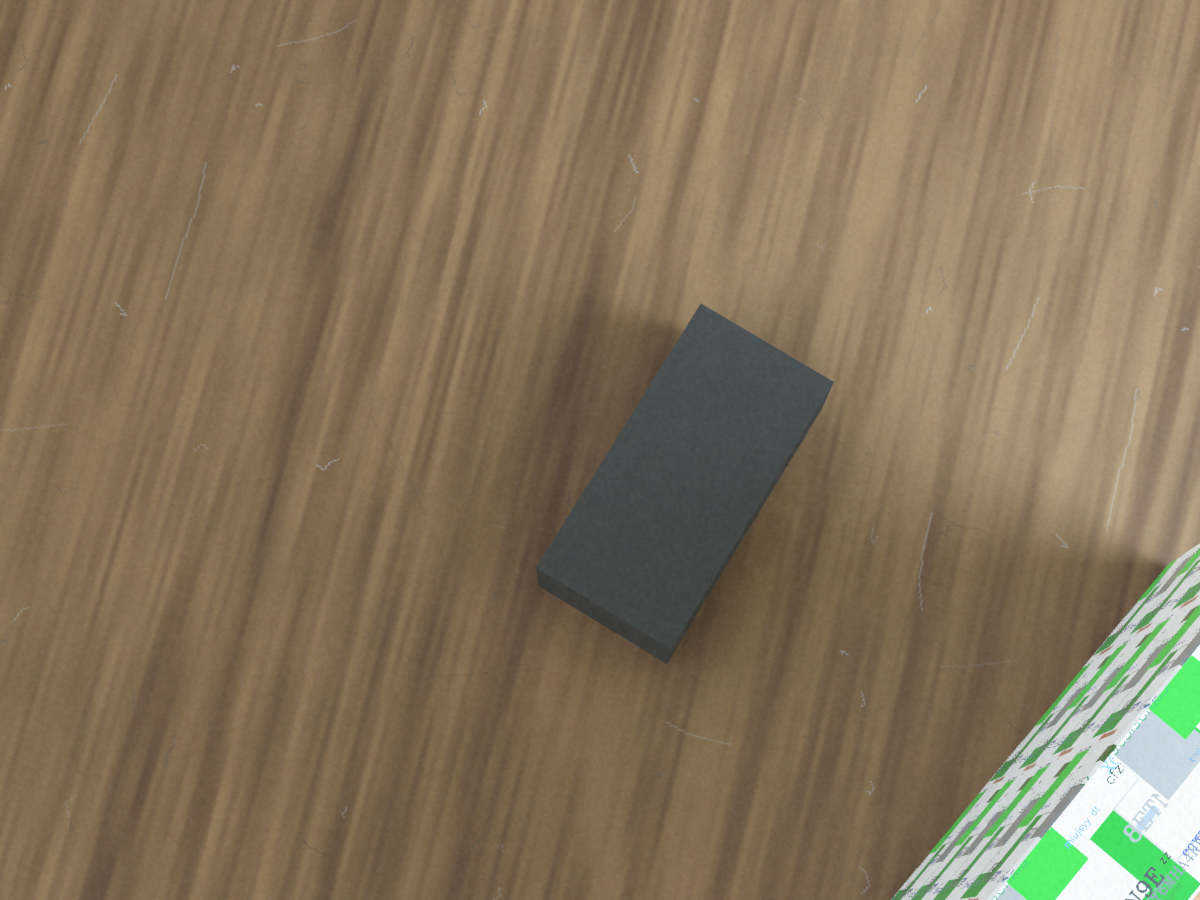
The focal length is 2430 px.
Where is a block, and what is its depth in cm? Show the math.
Position in the image: (683, 483)
Edges: (598, 621), (767, 343)
Span in pixels = √((767 - 598)² + (621 - 343)²) = 325 px
Real span ≈ 10.2 cm
Distance = focal length × real span / span in pixels = 2430 × 10.2 / 325 = 76.3 cm
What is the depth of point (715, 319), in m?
0.77
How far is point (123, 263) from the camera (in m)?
0.81
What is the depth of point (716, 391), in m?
0.77
